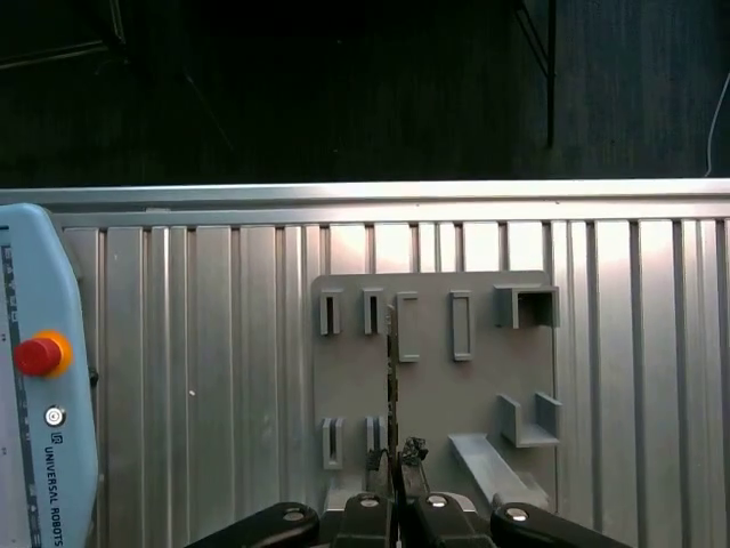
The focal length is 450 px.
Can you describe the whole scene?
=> A ribbed silver metal work surface fills the lower part of the view, with a grey plate of slots and brackets lying on it. Black gripper parts reach in from the bottom edge, and a pale blue control pendant sits at the left. Beyond the table's edge, the background is very dark.
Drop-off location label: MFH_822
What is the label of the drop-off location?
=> MFH_822
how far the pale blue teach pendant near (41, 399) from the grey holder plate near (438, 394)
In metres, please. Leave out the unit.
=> 0.324
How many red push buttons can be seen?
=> One
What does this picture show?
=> A robot gripper is held over a grey plate with raised holders on a ribbed metal table, with a pale blue Universal Robots pendant at the left.
